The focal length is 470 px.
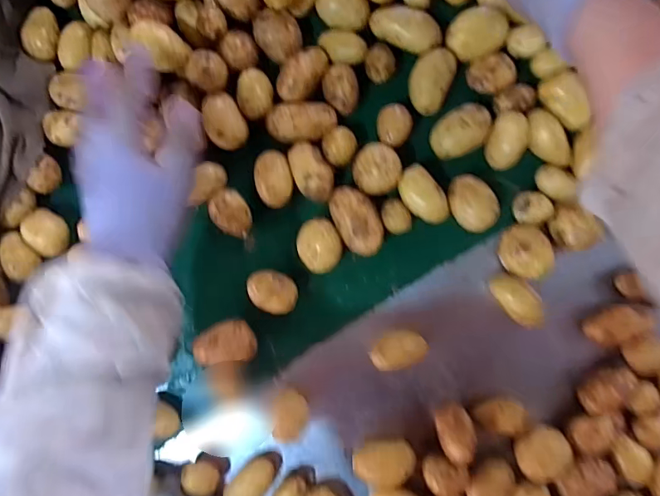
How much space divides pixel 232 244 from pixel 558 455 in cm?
35.8

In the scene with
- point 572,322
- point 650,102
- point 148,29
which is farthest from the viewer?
point 572,322

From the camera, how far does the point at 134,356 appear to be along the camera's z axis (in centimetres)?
31.2

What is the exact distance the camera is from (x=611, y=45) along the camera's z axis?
10.93 inches

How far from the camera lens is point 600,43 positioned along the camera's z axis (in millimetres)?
282

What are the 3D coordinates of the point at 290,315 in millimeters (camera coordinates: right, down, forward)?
(-39, 68, 471)

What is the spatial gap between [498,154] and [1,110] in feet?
1.53

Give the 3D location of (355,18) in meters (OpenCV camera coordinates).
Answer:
(0.023, -0.209, 0.426)

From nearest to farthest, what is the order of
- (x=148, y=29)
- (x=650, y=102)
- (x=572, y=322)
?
1. (x=650, y=102)
2. (x=148, y=29)
3. (x=572, y=322)

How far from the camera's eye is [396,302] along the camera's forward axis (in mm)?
464

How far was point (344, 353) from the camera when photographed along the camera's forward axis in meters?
0.47

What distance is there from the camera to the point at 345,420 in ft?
1.55

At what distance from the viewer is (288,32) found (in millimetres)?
428

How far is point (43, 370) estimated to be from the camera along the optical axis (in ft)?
0.94

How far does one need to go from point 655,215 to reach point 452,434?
0.883 feet

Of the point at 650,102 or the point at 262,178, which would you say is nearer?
the point at 650,102

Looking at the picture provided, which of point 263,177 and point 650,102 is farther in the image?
point 263,177

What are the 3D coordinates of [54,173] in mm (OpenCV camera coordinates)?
(-275, -75, 460)

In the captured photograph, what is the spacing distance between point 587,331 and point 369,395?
0.691ft

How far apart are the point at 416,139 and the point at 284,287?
0.617 ft

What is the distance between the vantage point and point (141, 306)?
0.32 meters

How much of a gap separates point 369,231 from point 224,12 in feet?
0.78
